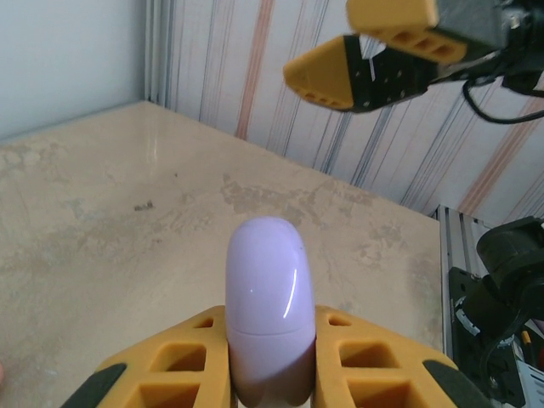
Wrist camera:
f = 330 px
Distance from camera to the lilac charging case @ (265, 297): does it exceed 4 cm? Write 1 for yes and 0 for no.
1
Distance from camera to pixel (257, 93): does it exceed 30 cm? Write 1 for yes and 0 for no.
1
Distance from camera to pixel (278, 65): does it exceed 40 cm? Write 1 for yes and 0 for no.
1
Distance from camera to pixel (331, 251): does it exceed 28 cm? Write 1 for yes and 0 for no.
1
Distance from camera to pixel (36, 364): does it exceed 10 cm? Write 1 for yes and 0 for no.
1
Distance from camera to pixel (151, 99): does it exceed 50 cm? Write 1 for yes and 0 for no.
1
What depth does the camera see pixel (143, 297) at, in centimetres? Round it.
36 cm
